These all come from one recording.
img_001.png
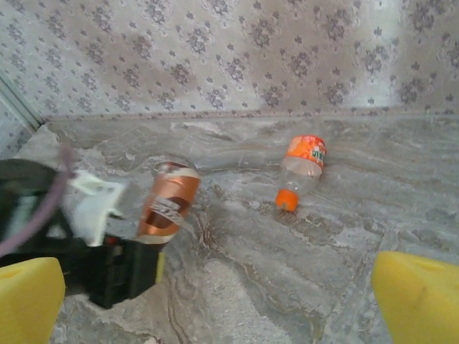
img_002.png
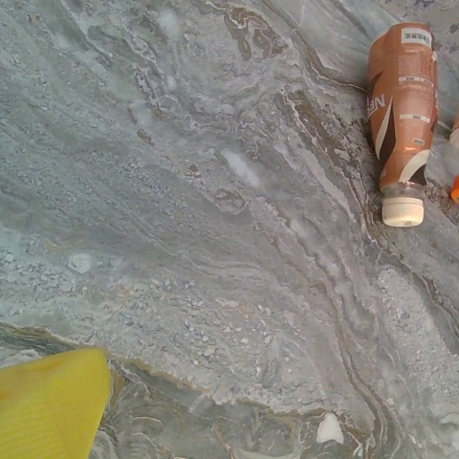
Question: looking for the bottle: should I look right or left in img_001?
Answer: right

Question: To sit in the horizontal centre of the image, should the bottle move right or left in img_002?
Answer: left

